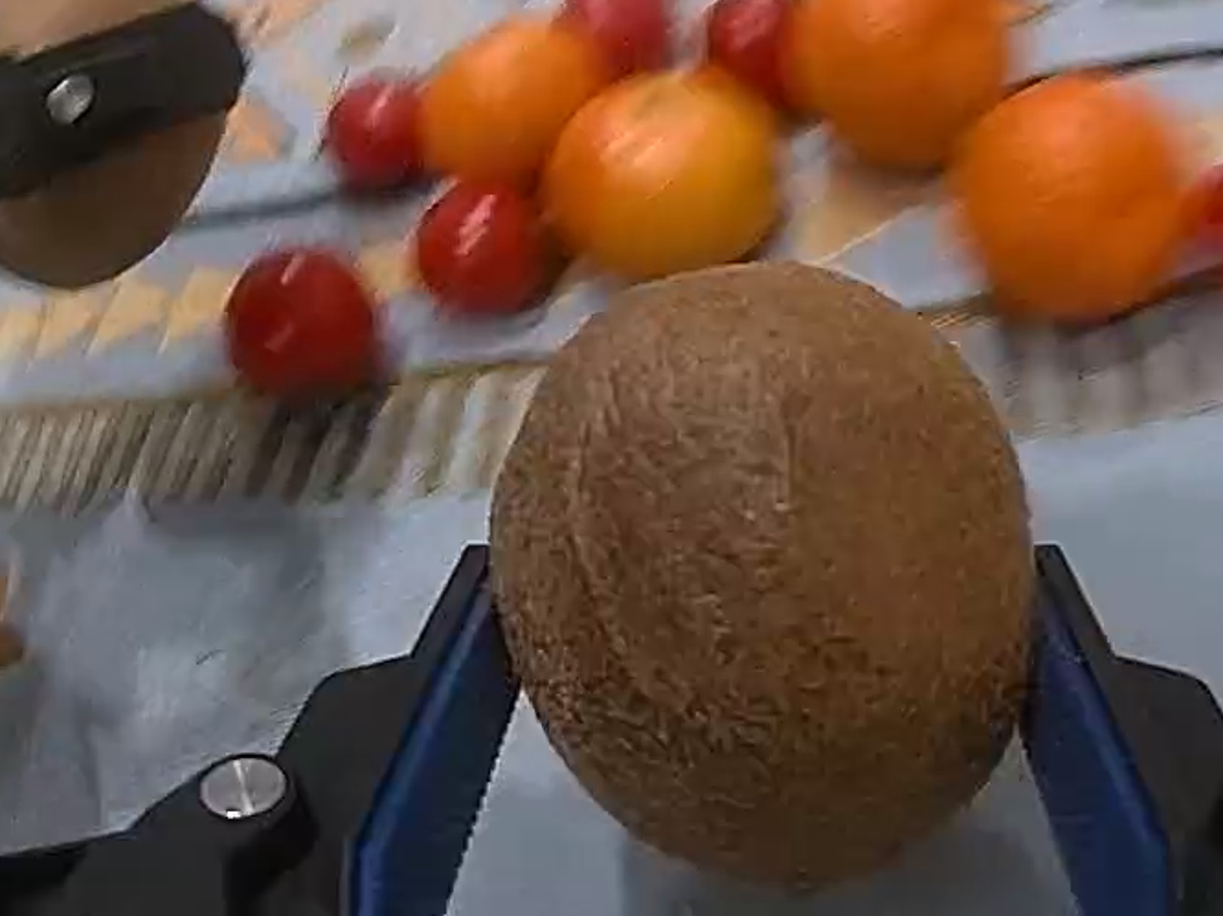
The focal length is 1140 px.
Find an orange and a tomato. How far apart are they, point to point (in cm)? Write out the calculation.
Orange: pixel (1077, 177), depth ≈ 16.9 cm
Tomato: pixel (300, 316), depth ≈ 20.6 cm
Offset in the image plane ≈ 13.9 cm
Depth offset = 20.6 − 16.9 = 3.7 cm
Total distance = √(offset in the image plane² + depth offset²) = √(13.9² + 3.7²) = 14.4 cm
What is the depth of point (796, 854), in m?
0.098
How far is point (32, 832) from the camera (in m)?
0.168
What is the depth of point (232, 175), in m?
0.290
